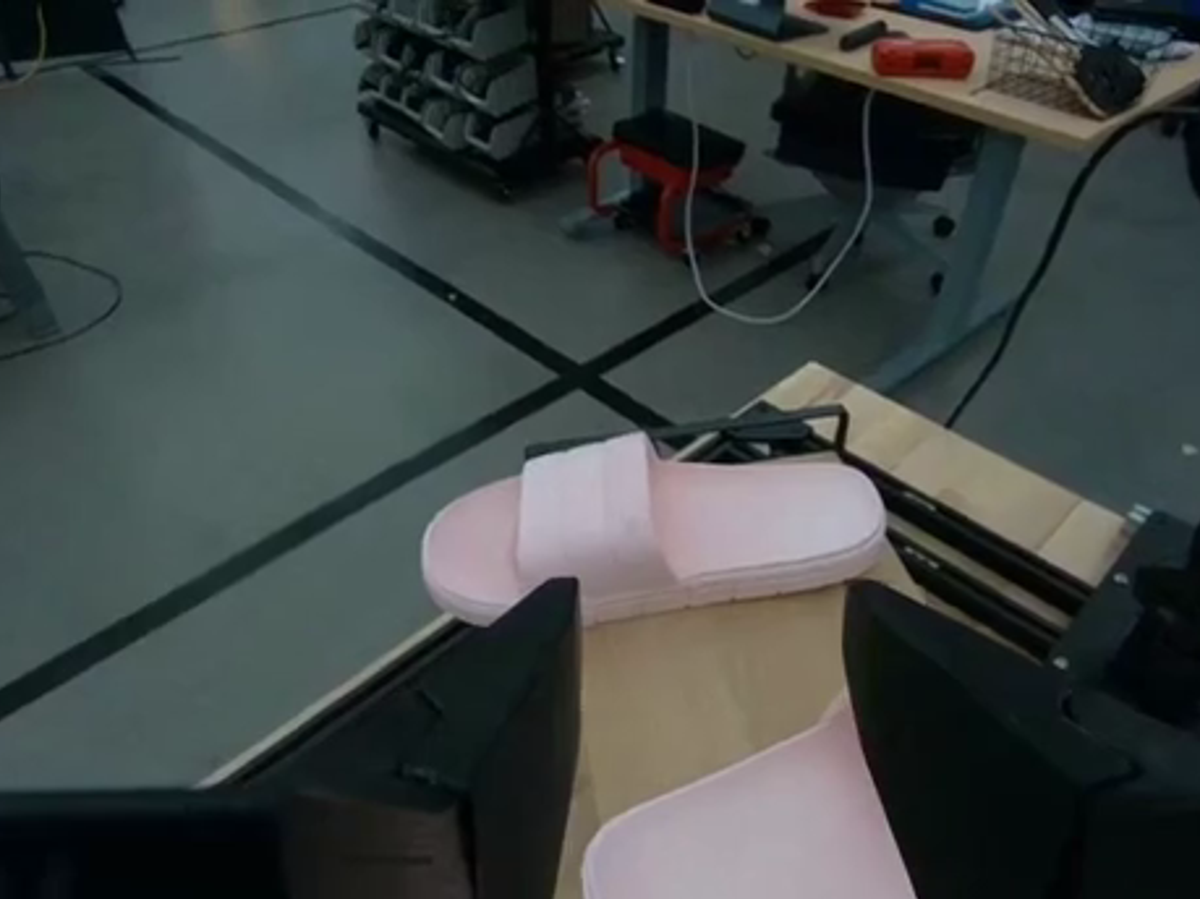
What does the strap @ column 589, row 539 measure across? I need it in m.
0.068

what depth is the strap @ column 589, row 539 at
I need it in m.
0.413

